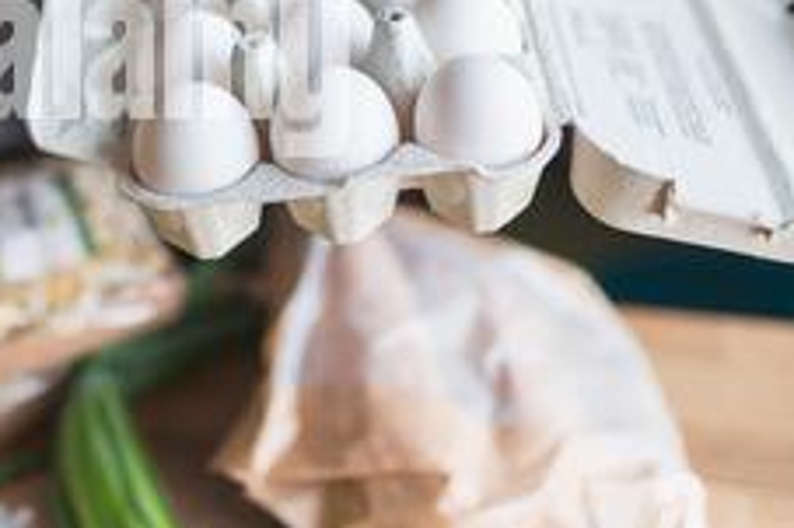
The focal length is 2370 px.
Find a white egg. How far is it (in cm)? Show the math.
Location: (334, 124)
Edges: (271, 138), (393, 113)
Span in the image = sqrt((393 - 271)^2 + (138 - 113)^2) = 125 px
Physical span: about 3.9 cm
Distance from the camera = focal length * physical span / span in the image = 2370 * 3.9 / 125 = 73.9 cm
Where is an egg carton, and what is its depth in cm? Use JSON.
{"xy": [271, 180], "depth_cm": 74.8}
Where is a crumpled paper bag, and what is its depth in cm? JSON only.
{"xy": [470, 424], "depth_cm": 87.6}
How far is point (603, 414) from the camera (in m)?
0.892
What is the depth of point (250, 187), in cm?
74.6
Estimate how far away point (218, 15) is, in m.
0.776
